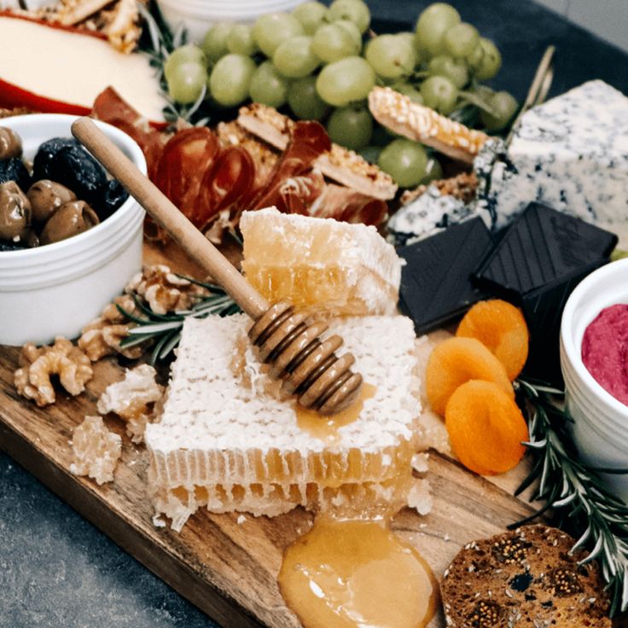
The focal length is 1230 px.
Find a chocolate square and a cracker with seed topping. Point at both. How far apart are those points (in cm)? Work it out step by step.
Chocolate square: at (542, 252), depth ≈ 51.4 cm
Cracker with seed topping: at (325, 163), depth ≈ 56.8 cm
Gap in the image plane ≈ 10.0 cm
Depth gap = 56.8 - 51.4 = 5.4 cm
Straight-line distance = √(gap in the image plane² + depth gap²) = √(10.0² + 5.4²) = 11.4 cm
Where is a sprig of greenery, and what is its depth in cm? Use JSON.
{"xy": [173, 320], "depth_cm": 50.6}
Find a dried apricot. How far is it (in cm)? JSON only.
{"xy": [485, 427], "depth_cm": 46.6}
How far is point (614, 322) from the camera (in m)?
0.464
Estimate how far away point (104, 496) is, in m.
0.459
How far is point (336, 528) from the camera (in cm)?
45.1
